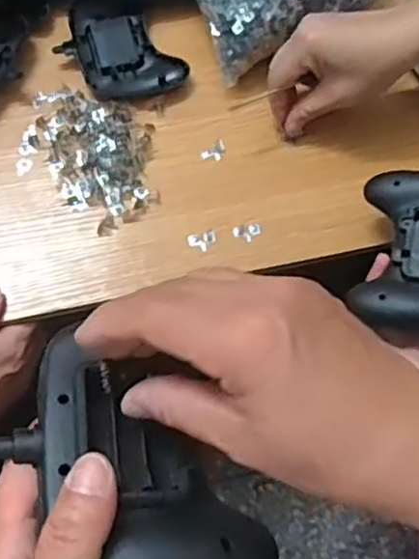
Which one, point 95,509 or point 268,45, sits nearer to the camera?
point 95,509

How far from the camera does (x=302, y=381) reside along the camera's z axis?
0.743ft

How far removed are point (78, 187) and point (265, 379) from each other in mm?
377

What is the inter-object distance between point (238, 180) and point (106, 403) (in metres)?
0.33

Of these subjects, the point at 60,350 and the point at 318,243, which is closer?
the point at 60,350

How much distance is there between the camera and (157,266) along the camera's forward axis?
1.801 feet

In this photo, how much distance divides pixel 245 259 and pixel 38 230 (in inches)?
6.71

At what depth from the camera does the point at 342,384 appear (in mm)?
228

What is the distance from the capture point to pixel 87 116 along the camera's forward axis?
0.58m

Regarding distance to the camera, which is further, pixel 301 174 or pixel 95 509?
pixel 301 174

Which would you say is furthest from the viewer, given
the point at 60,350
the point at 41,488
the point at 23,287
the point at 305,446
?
the point at 23,287

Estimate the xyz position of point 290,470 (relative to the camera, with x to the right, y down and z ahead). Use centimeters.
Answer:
(2.7, 6.4, 23.9)

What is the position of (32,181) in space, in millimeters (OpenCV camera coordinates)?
(-149, -82, 565)

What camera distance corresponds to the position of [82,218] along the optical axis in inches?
21.95

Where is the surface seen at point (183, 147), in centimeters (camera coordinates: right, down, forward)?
(-2.2, -11.4, 58.1)

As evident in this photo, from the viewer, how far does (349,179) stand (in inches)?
22.95

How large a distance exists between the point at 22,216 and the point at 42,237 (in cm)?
2.6

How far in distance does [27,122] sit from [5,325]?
0.18m

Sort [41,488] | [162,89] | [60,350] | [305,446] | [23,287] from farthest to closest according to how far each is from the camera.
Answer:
[162,89] > [23,287] > [60,350] > [41,488] > [305,446]

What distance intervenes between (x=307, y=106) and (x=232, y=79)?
2.98 inches

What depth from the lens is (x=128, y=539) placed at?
260 mm

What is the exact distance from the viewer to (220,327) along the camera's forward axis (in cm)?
22.9

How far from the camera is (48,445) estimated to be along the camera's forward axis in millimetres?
275
